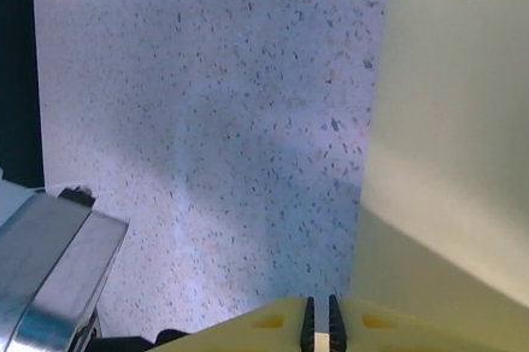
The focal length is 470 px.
lateral correction for the yellow paper at pixel (528,221)	right
the yellow paper at pixel (528,221) distance from lens	12.0 centimetres
gripper line to the yellow paper at pixel (528,221), vertical (wrist cam)	0.2 centimetres up
